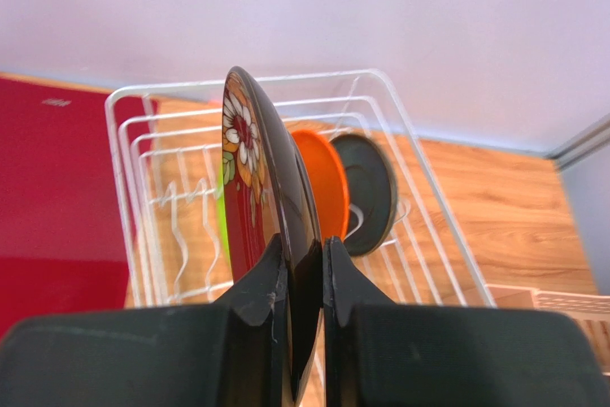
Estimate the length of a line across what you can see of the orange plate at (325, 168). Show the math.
True span ≈ 10.9 cm
Edge pixels: (311, 131), (343, 239)
Span in pixels = sqrt((343 - 311)^2 + (239 - 131)^2) = 113 px
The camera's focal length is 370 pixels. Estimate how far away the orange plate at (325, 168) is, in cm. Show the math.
Distance from the camera = focal length * true span / span in pixels = 370 * 10.9 / 113 = 35.7 cm
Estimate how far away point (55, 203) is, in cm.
39.4
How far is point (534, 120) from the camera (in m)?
0.571
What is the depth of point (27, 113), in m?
0.427
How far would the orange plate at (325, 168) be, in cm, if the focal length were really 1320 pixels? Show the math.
Distance from the camera = focal length * true span / span in pixels = 1320 * 10.9 / 113 = 127.3 cm
